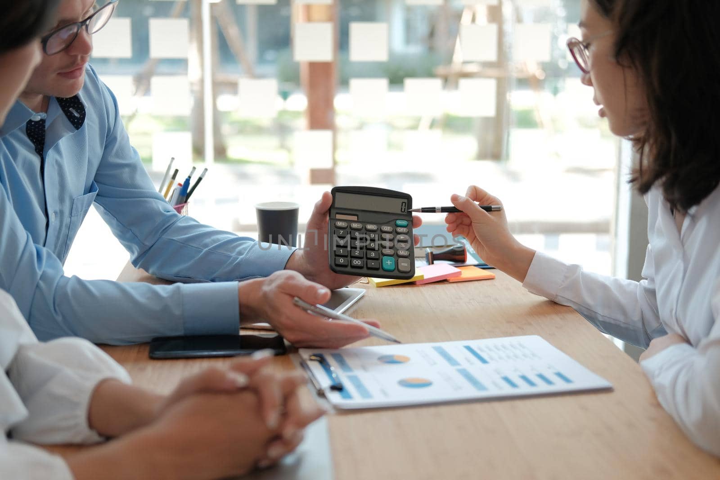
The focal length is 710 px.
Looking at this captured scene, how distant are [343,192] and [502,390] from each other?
1.95ft

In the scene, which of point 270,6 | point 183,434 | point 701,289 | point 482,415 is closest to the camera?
point 183,434

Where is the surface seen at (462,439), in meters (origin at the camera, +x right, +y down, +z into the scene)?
(0.12, 0.23, 0.81)

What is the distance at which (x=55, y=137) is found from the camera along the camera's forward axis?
1.38 metres

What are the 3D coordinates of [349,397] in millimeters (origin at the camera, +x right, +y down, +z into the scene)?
(-13, 200, 895)

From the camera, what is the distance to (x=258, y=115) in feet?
8.43

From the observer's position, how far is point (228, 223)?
2.73 metres

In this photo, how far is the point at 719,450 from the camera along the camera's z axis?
2.55 ft

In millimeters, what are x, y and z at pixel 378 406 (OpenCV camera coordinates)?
(23, 207, 875)

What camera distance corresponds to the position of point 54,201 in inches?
54.9

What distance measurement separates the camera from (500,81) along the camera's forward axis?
105 inches

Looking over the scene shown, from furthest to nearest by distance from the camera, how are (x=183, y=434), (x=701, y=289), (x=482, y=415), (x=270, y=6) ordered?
(x=270, y=6) > (x=701, y=289) > (x=482, y=415) > (x=183, y=434)

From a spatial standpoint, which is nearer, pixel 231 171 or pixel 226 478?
pixel 226 478

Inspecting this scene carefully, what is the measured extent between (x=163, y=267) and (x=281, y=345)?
50 centimetres

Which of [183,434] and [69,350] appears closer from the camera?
[183,434]

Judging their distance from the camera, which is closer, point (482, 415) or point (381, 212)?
point (482, 415)

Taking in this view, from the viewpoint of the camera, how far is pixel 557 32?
273 centimetres

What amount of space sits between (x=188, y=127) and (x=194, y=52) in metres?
0.27

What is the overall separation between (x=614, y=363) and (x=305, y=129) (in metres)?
1.77

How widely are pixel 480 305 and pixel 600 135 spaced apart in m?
1.93

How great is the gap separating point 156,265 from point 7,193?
1.12ft

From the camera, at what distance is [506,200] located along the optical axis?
294cm

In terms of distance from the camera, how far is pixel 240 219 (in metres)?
2.76
